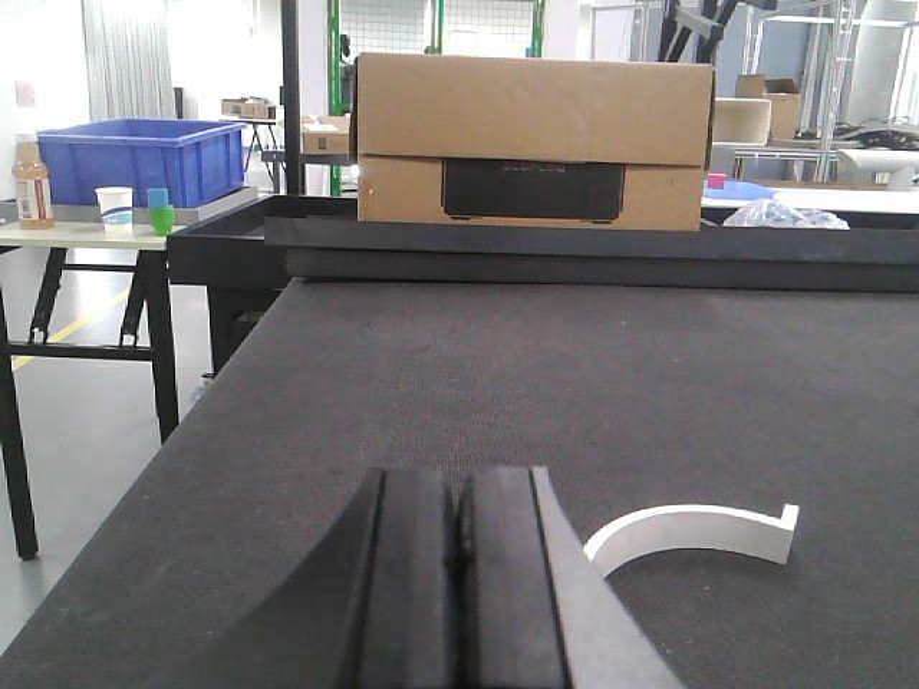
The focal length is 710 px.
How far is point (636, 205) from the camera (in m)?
0.936
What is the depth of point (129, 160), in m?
1.389
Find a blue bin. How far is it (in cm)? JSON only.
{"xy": [187, 157], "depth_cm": 141.5}
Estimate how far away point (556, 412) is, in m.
0.565
